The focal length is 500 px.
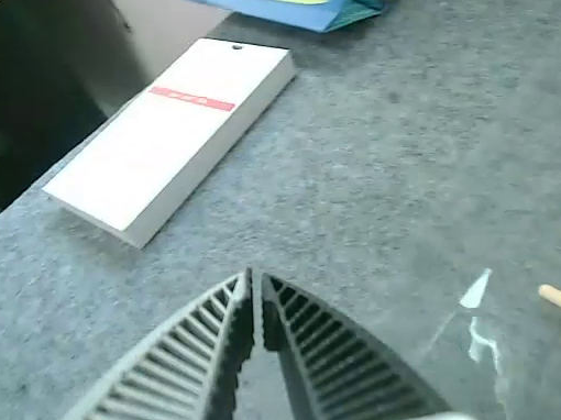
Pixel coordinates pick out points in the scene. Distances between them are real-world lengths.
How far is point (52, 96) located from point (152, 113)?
38.26 inches

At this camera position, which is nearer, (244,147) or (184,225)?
(184,225)

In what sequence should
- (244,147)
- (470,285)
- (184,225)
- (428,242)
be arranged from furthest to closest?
(244,147) → (184,225) → (428,242) → (470,285)

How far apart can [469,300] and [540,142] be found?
0.109m

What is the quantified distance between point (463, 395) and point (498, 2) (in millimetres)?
297

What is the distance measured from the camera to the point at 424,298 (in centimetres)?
24.0

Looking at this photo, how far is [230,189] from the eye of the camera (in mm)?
332

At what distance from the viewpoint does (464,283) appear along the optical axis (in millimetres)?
238

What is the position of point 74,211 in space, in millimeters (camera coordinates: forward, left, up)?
(351, 143, -1)

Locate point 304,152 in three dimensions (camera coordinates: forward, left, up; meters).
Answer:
(0.332, -0.016, 0.039)

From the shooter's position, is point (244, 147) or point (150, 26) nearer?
point (244, 147)

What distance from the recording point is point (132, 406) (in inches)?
3.36

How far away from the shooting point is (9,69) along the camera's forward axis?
45.96 inches

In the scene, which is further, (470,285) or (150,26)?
(150,26)

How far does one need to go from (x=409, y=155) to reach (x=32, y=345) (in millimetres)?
251

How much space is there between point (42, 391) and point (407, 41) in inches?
13.18

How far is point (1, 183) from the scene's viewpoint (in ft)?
4.820

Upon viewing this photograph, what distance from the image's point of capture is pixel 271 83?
370mm

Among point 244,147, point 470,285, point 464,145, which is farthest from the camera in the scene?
point 244,147

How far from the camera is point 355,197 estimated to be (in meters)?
0.293

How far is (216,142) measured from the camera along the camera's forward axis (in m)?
0.345

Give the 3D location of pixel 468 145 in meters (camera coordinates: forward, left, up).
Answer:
(0.291, -0.111, 0.038)

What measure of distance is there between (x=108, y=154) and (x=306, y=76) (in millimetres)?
160
